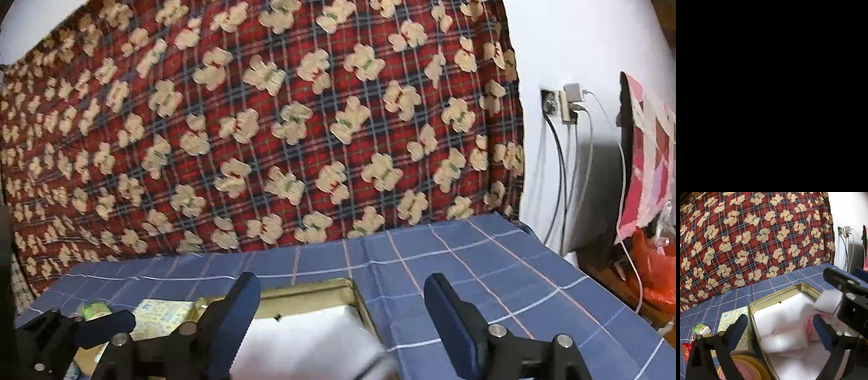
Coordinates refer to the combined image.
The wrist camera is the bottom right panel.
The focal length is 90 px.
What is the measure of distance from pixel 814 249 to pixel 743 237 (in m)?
0.423

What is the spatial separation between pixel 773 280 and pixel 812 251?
31.1 centimetres

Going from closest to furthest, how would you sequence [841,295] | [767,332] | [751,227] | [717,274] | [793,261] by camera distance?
[841,295] < [767,332] < [751,227] < [717,274] < [793,261]

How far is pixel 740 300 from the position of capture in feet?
1.183

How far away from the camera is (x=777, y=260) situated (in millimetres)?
469

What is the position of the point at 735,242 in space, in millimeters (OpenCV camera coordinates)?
(-180, -199, 342)

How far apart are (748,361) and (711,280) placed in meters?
0.417

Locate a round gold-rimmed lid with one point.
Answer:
(744,368)

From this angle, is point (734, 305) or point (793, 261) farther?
point (793, 261)

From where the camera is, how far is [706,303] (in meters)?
0.385

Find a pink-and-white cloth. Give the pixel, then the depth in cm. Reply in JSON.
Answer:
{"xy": [809, 326], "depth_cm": 15.0}

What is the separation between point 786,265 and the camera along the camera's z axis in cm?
49.5

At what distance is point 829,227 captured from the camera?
0.401 metres

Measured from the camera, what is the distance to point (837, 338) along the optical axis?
2.12 inches

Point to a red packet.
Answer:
(686,349)

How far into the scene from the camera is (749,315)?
8.28 inches

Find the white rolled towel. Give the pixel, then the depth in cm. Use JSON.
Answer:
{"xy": [783, 342], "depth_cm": 12.6}

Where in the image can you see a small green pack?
[701,328]

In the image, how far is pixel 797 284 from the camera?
28.9 centimetres

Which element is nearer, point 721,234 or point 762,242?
point 721,234

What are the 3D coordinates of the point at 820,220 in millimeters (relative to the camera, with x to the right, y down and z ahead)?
(289, -441, 402)

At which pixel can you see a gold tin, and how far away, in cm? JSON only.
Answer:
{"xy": [776, 293], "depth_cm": 27.7}

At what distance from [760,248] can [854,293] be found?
0.426 meters
